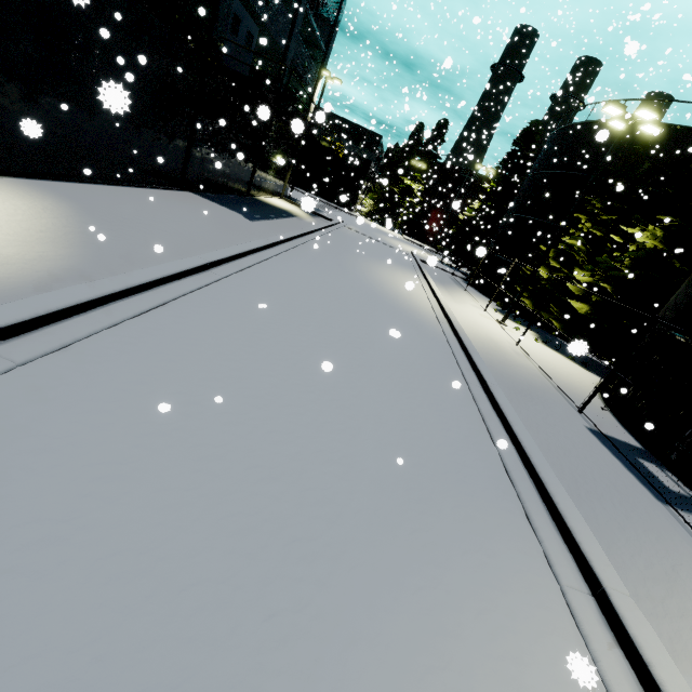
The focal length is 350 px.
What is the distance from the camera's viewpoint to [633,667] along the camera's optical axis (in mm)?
3375

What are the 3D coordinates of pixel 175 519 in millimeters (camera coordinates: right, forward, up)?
(-1467, 2980, -1495)

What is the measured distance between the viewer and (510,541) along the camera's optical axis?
14.3 ft

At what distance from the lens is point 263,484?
12.0ft

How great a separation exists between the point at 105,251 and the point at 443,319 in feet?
36.4

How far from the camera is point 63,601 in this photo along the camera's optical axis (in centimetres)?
224

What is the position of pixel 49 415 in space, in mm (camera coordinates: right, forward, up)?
(-2885, 3363, -678)

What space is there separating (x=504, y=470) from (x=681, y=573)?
9.23 ft

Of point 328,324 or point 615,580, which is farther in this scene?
point 328,324

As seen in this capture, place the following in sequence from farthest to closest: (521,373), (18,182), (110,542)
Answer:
(521,373), (18,182), (110,542)

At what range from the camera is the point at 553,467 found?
6973 millimetres

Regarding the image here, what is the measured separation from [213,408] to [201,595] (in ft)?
7.08

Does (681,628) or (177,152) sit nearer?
(681,628)

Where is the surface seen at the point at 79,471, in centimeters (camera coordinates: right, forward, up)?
(-232, 301, -110)

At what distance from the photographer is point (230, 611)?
2549 mm

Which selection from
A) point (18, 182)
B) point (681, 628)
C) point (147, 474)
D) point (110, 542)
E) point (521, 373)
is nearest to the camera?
point (110, 542)

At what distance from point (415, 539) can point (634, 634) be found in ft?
7.53

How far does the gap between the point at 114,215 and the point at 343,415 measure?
8.40 meters

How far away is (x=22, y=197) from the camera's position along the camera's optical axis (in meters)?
7.56

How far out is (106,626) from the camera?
222 centimetres

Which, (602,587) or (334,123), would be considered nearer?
(602,587)

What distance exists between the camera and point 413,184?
53.2 m

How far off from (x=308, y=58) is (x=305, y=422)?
28.0m
